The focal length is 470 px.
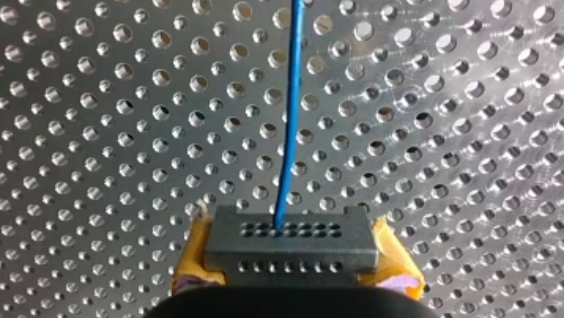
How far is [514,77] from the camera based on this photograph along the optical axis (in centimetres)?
23.6

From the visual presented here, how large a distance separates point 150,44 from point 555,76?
0.665 ft

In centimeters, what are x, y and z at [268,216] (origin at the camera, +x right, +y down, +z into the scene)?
(-0.4, 1.5, 12.6)

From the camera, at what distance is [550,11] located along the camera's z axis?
0.729 ft

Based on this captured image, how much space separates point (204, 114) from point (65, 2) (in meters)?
0.088

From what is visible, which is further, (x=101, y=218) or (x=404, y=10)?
(x=101, y=218)

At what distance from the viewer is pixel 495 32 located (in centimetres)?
22.7

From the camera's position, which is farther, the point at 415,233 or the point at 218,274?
the point at 415,233

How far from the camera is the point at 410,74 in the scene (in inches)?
9.46

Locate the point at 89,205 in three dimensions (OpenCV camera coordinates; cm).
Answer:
(-12.0, 2.9, 29.5)

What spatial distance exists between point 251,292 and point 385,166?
196 millimetres

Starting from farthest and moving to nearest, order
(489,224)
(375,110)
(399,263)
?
(489,224), (375,110), (399,263)

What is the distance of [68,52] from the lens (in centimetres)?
25.2

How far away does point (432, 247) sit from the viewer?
0.285 m

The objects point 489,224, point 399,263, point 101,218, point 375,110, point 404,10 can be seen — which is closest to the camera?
point 399,263

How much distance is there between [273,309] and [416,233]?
0.221 metres

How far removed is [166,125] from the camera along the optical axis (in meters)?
0.266

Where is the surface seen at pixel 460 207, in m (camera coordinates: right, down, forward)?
(0.102, 0.027, 0.271)

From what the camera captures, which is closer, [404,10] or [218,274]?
[218,274]

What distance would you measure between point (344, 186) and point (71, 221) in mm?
173

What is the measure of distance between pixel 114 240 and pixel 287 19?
17.9cm

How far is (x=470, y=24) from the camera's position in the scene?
0.232m

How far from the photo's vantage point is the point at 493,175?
0.260 m
